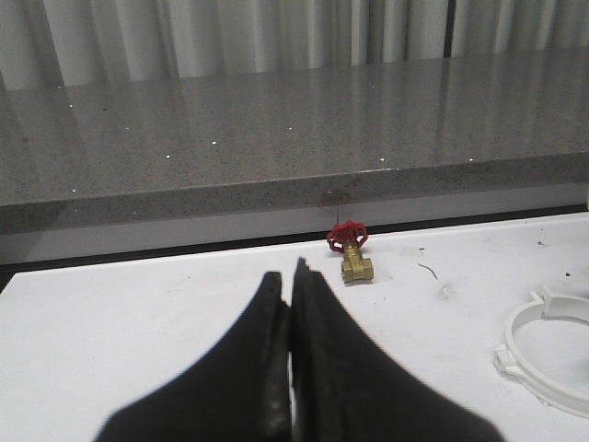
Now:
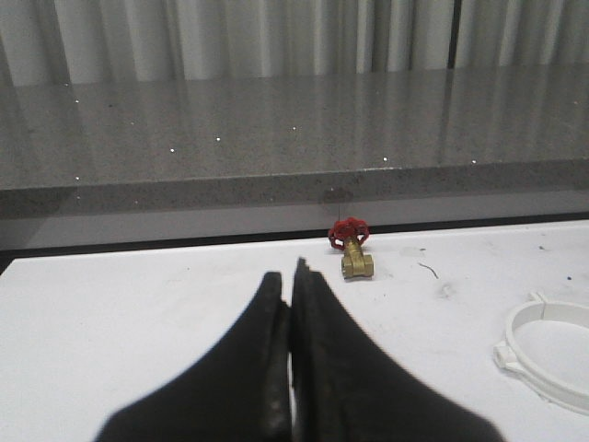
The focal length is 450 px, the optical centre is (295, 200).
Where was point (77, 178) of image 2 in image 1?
[74, 190]
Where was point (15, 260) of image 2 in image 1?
[15, 274]
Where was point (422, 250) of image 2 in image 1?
[421, 250]
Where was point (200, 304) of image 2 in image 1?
[201, 314]
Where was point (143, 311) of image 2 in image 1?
[145, 324]
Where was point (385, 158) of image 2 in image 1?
[382, 159]
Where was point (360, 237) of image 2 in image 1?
[359, 238]
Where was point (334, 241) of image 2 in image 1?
[333, 244]
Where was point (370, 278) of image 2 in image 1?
[370, 281]
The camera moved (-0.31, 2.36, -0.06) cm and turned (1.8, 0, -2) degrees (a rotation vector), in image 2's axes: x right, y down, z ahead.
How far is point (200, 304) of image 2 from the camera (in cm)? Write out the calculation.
In image 1: (201, 314)
Lens distortion: small
Without the rotation = (201, 314) rotated by (-1.8, 0, 2) degrees = (196, 326)
Parallax in y = 326 - 304 = 22 px
Pixels from centre = 326 - 200 = 126 px
Depth = (focal length × move down - pixels from centre × move ahead) / parallax = (450 × 2.36 - 126 × (-0.06)) / 22 = (1062 - (-7.56)) / 22 = 1069.56 / 22 = 48.6 cm
